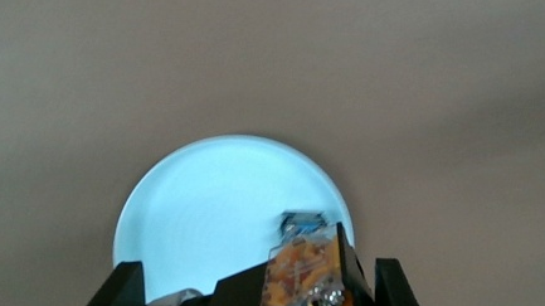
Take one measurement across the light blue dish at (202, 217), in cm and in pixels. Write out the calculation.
Physical span: about 17.3 cm
Edges: (113, 248), (326, 175)
Span in the image = sqrt((326 - 113)^2 + (248 - 175)^2) = 225 px
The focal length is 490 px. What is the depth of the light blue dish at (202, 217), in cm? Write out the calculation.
Distance from the camera = focal length * physical span / span in the image = 490 * 17.3 / 225 = 37.7 cm
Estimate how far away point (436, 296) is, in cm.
41.2
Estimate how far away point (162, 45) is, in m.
0.38
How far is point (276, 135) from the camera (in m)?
0.39
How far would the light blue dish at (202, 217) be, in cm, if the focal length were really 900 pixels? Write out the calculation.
Distance from the camera = focal length * physical span / span in the image = 900 * 17.3 / 225 = 69.2 cm
